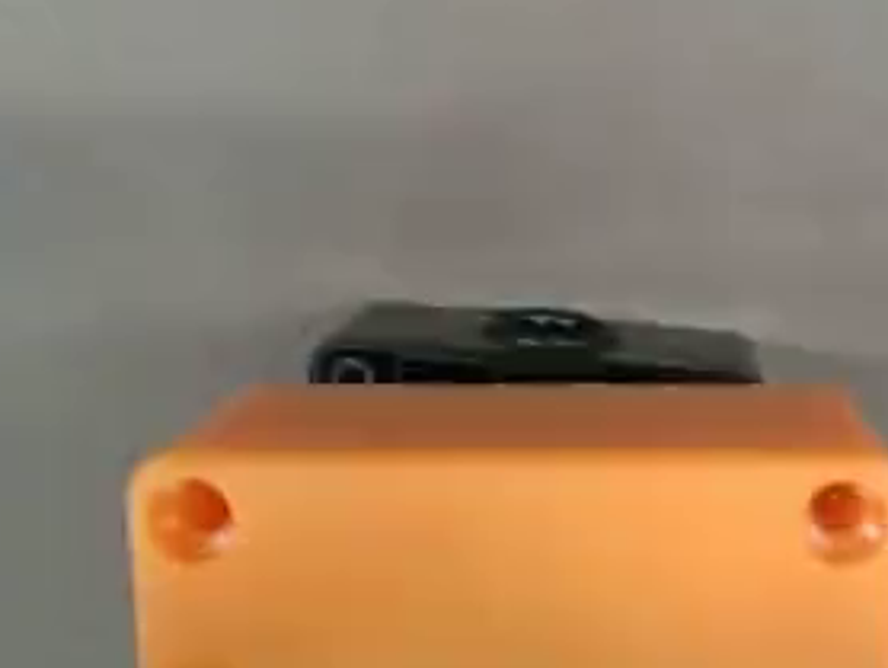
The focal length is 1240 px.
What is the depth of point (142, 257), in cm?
21.6
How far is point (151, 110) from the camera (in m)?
0.21
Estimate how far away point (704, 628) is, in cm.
12.0
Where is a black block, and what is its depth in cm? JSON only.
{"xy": [535, 346], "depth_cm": 19.5}
